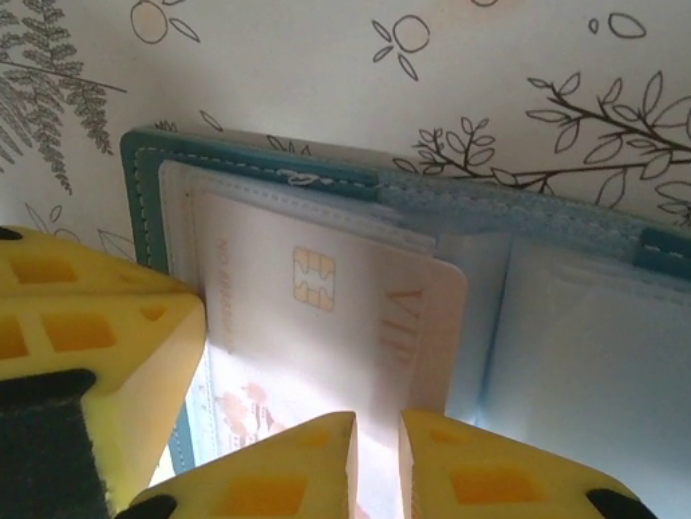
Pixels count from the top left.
1. How long would a straight line from the surface at column 622, row 43 to the surface at column 437, row 298 be?
4.6 centimeters
2. How long would a straight line from the surface at column 455, row 428 to the surface at column 165, row 456 be?
10.9 centimeters
3. How long would a straight line from the surface at column 126, row 353 to the surface at column 87, row 217 be?
5.7 centimeters
4. In this image, is the surface at column 437, row 298 over 17 centimeters away from the camera?
Nope
5. From the camera, how far is the surface at column 445, row 149?
8.6 centimeters
